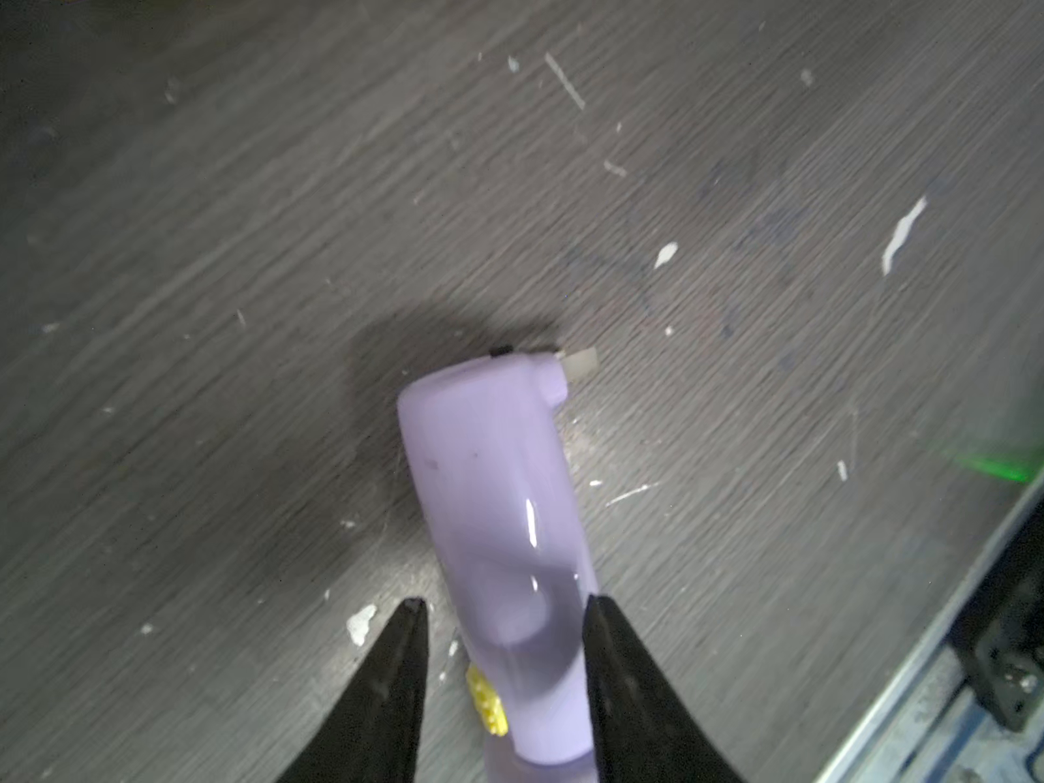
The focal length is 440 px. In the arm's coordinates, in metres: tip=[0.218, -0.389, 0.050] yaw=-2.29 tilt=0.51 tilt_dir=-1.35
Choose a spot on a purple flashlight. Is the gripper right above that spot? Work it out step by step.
Purple flashlight: pixel (492, 475)
Where the gripper would land: (500, 623)
Offset right in the picture: about -0.003 m
Offset up in the picture: about 0.032 m
Picture right, in the arm's axes = (cos(yaw), sin(yaw)) = (cos(-2.29), sin(-2.29)) = (-0.659, -0.752)
Picture up, in the arm's axes = (-sin(yaw), cos(yaw)) = (0.752, -0.659)
Move = offset right * picture right + offset up * picture up = -0.003 * (-0.659, -0.752) + 0.032 * (0.752, -0.659) = (0.026, -0.019) m
Target = tip + move = (0.218, -0.389) + (0.026, -0.019) = (0.244, -0.408) m
Distance to move = sqrt(0.026^2 + (-0.019)^2) = 0.032 m
Lined up (within 0.02 m)? 0.032 >= 0.02, so no
